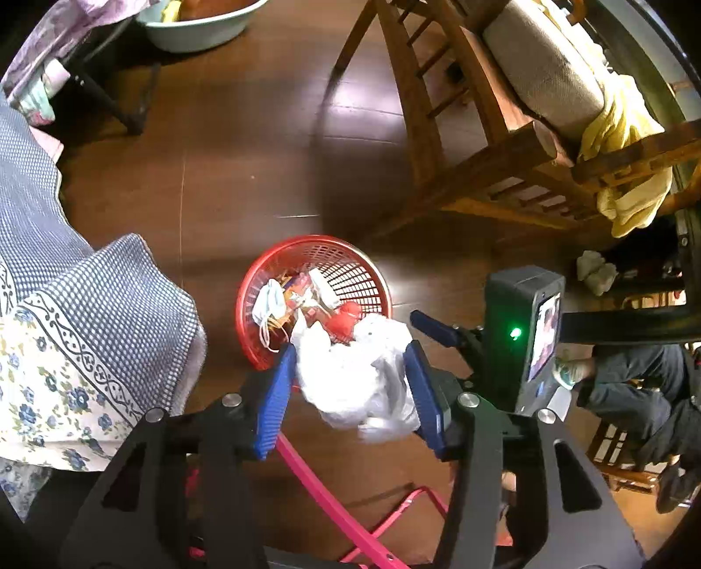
What's the camera depth reading for the wooden chair near (495, 144), in centimetres? Use a full sentence. Answer: In this image, the depth of the wooden chair near (495, 144) is roughly 18.3 cm.
Please tell me whether the point at (491, 137) or the point at (403, 198) is farther from the camera. Use a full sentence. Answer: From the camera's viewpoint, the farther of the point at (491, 137) and the point at (403, 198) is the point at (403, 198).
Depth order question: does the point at (577, 197) come after the point at (375, 205) going away from the camera? Write 1 for yes and 0 for no. Answer: 0
Depth reading at the point at (439, 443), in centimetres? Use a full sentence. Answer: The distance between the lens and the point at (439, 443) is 6.8 cm.
